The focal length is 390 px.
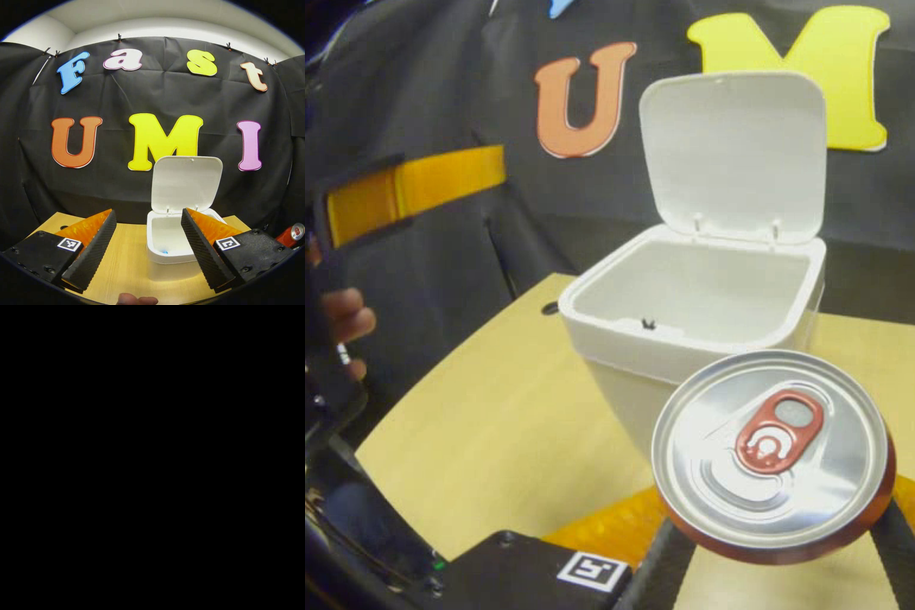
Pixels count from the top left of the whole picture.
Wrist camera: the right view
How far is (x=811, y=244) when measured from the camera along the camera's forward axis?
0.330 m

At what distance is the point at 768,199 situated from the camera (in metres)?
0.336

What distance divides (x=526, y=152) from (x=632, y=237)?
0.431 meters

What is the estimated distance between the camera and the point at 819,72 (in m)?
0.422

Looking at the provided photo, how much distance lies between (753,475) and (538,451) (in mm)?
521

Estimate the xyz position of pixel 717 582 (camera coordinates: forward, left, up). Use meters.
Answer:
(0.300, -0.068, -0.336)

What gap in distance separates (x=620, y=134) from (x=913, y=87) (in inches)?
21.94

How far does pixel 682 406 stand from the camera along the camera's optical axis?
0.348 feet

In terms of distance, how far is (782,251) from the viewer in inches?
13.74

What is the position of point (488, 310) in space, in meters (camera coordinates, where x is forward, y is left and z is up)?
(1.258, 0.430, -0.017)

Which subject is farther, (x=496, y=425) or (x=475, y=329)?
(x=475, y=329)

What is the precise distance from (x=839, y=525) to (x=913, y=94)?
0.610m

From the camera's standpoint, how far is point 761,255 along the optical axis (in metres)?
0.368

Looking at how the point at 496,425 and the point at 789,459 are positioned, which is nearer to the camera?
the point at 789,459

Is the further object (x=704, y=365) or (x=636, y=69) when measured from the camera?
(x=636, y=69)

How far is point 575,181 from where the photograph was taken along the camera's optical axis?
2.836 ft

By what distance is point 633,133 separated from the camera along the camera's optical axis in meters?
0.707

